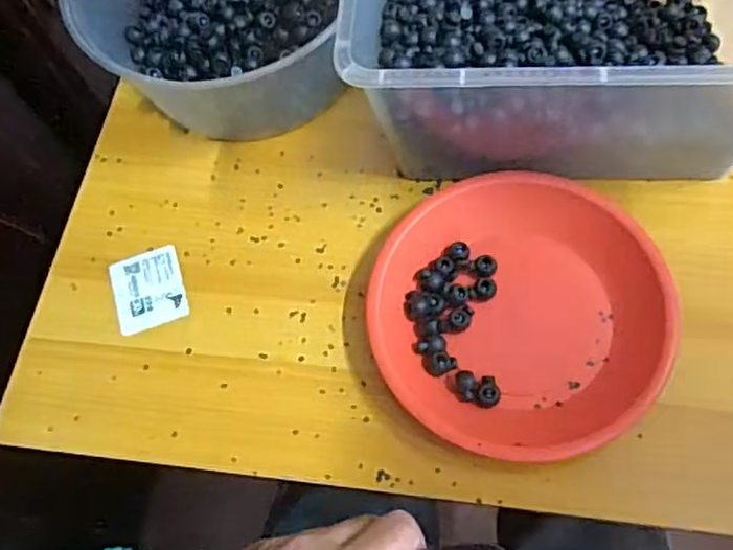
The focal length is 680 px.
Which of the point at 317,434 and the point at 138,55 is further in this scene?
the point at 138,55

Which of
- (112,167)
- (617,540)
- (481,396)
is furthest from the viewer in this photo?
(112,167)

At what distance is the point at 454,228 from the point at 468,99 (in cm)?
9.7

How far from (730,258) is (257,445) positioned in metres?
0.362

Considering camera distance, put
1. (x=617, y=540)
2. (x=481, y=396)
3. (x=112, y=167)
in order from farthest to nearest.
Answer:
(x=112, y=167) → (x=617, y=540) → (x=481, y=396)

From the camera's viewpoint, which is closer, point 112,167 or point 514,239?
point 514,239

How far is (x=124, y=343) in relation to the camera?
0.490 metres

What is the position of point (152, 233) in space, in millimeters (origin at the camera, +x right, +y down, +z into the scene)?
(-162, -31, 525)

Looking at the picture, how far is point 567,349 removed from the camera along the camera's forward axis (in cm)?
45.1

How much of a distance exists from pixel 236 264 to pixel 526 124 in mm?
229

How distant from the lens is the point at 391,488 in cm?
42.9

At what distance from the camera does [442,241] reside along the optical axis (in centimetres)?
48.0

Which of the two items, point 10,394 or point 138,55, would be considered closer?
point 10,394

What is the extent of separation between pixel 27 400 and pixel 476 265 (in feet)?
1.050

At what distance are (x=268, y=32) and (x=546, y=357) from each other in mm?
327

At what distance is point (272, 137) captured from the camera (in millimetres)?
545

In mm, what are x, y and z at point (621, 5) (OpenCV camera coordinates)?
(204, -215, 532)

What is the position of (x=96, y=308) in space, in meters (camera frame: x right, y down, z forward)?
(-0.194, 0.025, 0.504)

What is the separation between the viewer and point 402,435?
0.440 metres

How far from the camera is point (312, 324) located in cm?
48.0

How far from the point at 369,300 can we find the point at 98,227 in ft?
0.735

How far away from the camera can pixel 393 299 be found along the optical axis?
0.461 meters

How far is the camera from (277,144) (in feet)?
1.777
